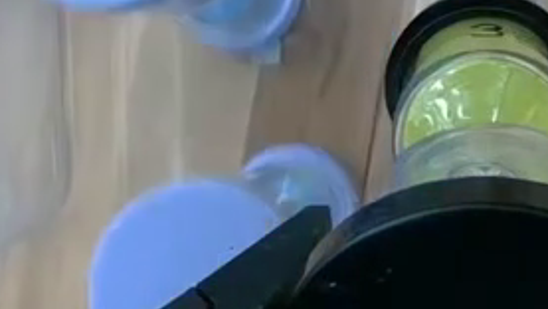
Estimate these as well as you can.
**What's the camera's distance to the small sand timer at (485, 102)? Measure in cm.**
Roughly 11 centimetres

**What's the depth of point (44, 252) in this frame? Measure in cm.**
Roughly 25 centimetres

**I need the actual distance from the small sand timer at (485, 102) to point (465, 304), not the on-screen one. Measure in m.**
Roughly 0.06 metres

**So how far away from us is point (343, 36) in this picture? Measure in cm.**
Roughly 22 centimetres

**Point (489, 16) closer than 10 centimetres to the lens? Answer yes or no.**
No

